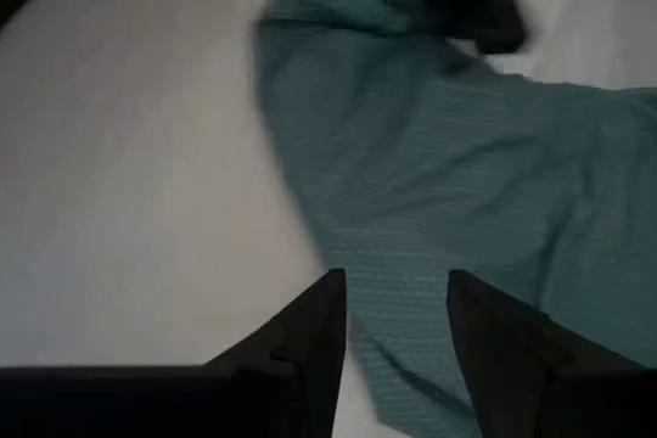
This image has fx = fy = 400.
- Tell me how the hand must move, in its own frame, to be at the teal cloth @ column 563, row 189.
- 18.5 cm right, 4.9 cm down, 29.1 cm forward.
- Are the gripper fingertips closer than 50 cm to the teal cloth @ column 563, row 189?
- Yes.
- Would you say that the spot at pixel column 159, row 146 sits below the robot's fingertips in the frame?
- No.
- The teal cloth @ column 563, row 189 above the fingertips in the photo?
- Yes.
